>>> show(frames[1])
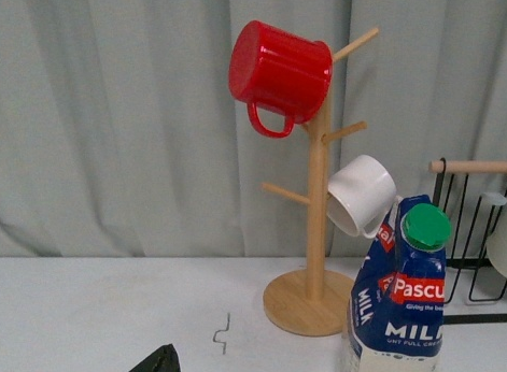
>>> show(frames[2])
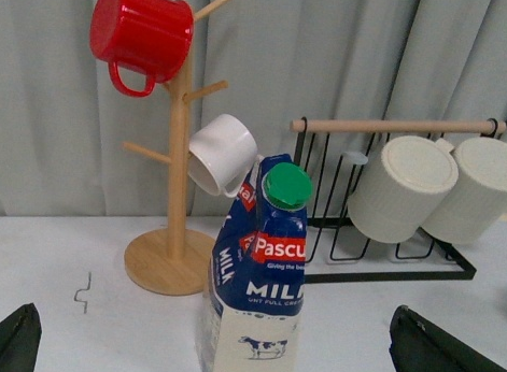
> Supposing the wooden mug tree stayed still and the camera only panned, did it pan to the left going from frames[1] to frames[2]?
no
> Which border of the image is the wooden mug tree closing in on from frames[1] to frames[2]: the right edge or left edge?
left edge
